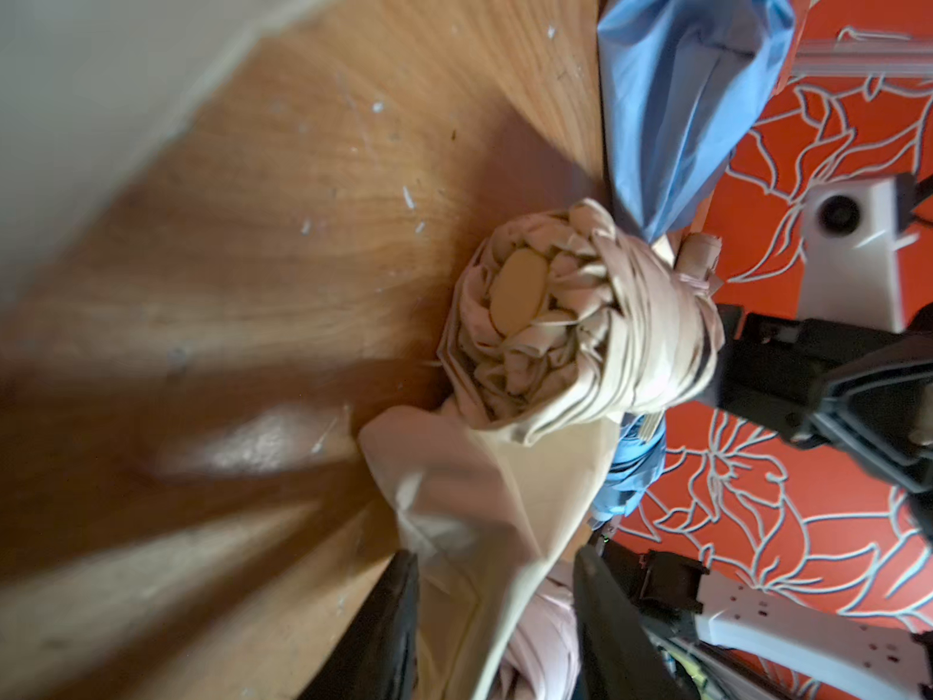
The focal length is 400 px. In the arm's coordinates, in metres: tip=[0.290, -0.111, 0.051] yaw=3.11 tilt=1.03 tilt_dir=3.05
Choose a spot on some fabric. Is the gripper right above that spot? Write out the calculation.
Fabric: at (690, 57)
Going straight down, the gripper lands at: (382, 497)
Offset right in the image ≈ 0.127 m
Offset up in the image ≈ 0.102 m
Image right, in the arm's axes = (cos(yaw), sin(yaw)) = (cos(3.11), sin(3.11)) = (-1.000, 0.032)
Image up, in the arm's axes = (-sin(yaw), cos(yaw)) = (-0.032, -1.000)
Move = offset right × image right + offset up × image up = 0.127 × (-1.000, 0.032) + 0.102 × (-0.032, -1.000) = (-0.130, -0.098) m
New position = tip + move = (0.290, -0.111) + (-0.130, -0.098) = (0.160, -0.209) m
Length of the move = √((-0.130)² + (-0.098)²) = 0.163 m
Lined up (within 0.02 m)? 0.163 ≥ 0.02, so no
